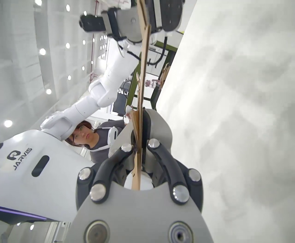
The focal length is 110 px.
| range to the spot at <230, 68> | 25 centimeters |
| range to the spot at <102, 165> | 7 centimeters |
| farther from viewpoint the spot at <218, 173> vs the spot at <237, 185> | the spot at <218, 173> |
| distance from the spot at <237, 185> to the spot at <218, 173> | 5 centimeters |
